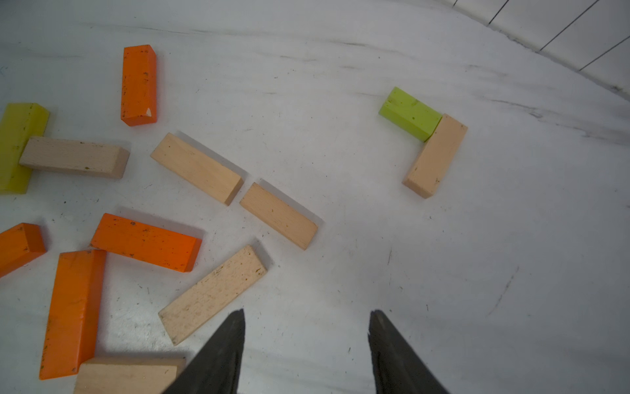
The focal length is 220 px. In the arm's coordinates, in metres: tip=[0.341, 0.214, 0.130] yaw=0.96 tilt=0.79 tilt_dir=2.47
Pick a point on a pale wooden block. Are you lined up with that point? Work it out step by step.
Pale wooden block: pixel (184, 315)
Where the gripper would land, going straight down: (300, 299)
Offset right in the image ≈ -0.095 m
Offset up in the image ≈ -0.011 m
Image right, in the arm's axes = (cos(yaw), sin(yaw)) = (cos(0.96), sin(0.96)) = (0.574, 0.819)
Image up, in the arm's axes = (-sin(yaw), cos(yaw)) = (-0.819, 0.574)
Move = offset right × image right + offset up × image up = -0.095 × (0.574, 0.819) + (-0.011) × (-0.819, 0.574) = (-0.046, -0.084) m
Goal = tip + move = (0.341, 0.214) + (-0.046, -0.084) = (0.295, 0.130) m
Distance to move = √((-0.046)² + (-0.084)²) = 0.096 m
Lined up (within 0.02 m)? 0.096 ≥ 0.02, so no
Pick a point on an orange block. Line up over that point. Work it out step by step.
Orange block: pixel (75, 302)
Where the gripper would land, going straight down: (300, 299)
Offset right in the image ≈ -0.184 m
Offset up in the image ≈ -0.002 m
Image right, in the arm's axes = (cos(yaw), sin(yaw)) = (cos(0.96), sin(0.96)) = (0.574, 0.819)
Image up, in the arm's axes = (-sin(yaw), cos(yaw)) = (-0.819, 0.574)
Move = offset right × image right + offset up × image up = -0.184 × (0.574, 0.819) + (-0.002) × (-0.819, 0.574) = (-0.104, -0.152) m
Goal = tip + move = (0.341, 0.214) + (-0.104, -0.152) = (0.237, 0.062) m
Distance to move = √((-0.104)² + (-0.152)²) = 0.184 m
Lined up to begin with (within 0.02 m)? 0.184 ≥ 0.02, so no
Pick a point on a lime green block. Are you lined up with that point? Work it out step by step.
Lime green block: pixel (414, 117)
Where the gripper would land, going straight down: (300, 299)
Offset right in the image ≈ 0.121 m
Offset up in the image ≈ 0.172 m
Image right, in the arm's axes = (cos(yaw), sin(yaw)) = (cos(0.96), sin(0.96)) = (0.574, 0.819)
Image up, in the arm's axes = (-sin(yaw), cos(yaw)) = (-0.819, 0.574)
Move = offset right × image right + offset up × image up = 0.121 × (0.574, 0.819) + 0.172 × (-0.819, 0.574) = (-0.071, 0.198) m
Goal = tip + move = (0.341, 0.214) + (-0.071, 0.198) = (0.270, 0.412) m
Distance to move = √((-0.071)² + 0.198²) = 0.210 m
Lined up (within 0.02 m)? 0.210 ≥ 0.02, so no
